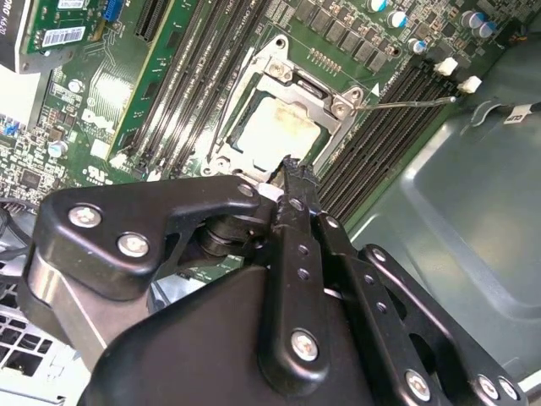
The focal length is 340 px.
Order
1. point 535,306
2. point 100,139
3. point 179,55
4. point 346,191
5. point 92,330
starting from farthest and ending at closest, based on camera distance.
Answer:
1. point 346,191
2. point 100,139
3. point 179,55
4. point 535,306
5. point 92,330

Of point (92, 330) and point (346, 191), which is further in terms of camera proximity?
point (346, 191)

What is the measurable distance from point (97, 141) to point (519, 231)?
0.241 meters

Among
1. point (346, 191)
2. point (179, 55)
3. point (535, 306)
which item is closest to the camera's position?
point (535, 306)

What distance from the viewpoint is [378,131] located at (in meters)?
0.220

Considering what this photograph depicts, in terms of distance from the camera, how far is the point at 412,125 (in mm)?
220

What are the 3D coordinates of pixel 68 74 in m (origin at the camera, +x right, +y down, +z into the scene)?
(-0.118, -0.075, 0.196)

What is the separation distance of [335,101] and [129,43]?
125mm

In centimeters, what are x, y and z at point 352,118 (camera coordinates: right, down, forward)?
(5.4, -5.3, 21.5)

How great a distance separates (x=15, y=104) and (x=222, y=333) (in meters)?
0.208

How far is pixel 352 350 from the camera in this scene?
0.247ft

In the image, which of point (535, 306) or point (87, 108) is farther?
point (87, 108)

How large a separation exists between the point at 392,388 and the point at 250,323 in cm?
3.0

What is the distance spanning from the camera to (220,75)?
0.651 ft

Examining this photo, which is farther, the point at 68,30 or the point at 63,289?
the point at 68,30

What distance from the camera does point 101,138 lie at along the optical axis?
0.710ft

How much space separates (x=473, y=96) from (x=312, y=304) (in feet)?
0.659

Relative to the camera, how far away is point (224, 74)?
19.8 cm

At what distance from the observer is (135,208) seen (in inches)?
3.13

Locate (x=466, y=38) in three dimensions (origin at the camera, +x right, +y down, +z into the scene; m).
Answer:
(0.116, -0.096, 0.195)

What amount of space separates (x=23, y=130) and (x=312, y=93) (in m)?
0.184

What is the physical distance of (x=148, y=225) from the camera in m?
0.077

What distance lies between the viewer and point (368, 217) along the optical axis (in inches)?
9.90
